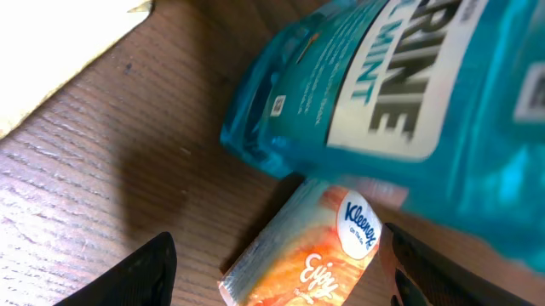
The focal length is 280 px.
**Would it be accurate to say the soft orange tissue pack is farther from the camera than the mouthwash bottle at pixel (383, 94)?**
yes

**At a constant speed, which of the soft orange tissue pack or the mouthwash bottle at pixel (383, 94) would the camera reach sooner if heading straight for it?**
the mouthwash bottle

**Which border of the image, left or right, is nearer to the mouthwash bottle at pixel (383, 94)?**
right

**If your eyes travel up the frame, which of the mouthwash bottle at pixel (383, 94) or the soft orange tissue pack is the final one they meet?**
the mouthwash bottle

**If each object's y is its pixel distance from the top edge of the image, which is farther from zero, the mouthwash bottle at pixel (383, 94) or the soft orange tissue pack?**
the soft orange tissue pack

